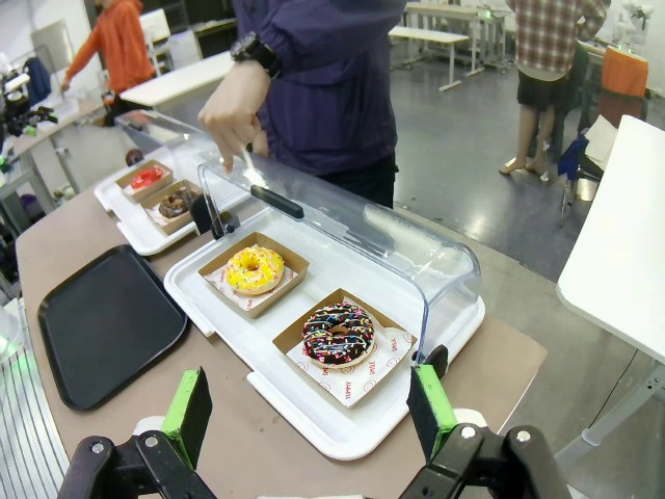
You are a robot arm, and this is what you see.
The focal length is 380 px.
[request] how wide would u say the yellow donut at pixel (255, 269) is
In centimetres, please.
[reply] 9.3 cm
